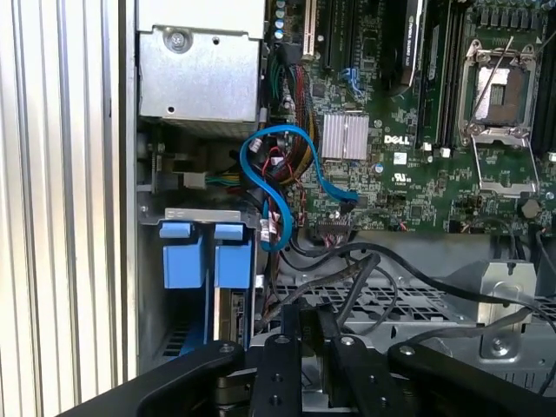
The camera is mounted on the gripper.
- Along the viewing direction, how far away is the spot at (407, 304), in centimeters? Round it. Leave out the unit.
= 32
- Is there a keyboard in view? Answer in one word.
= No
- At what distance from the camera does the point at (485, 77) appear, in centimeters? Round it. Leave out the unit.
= 34
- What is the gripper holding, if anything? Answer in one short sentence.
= The gripper does not appear to be holding anything.
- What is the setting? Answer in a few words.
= Inside an open desktop computer case
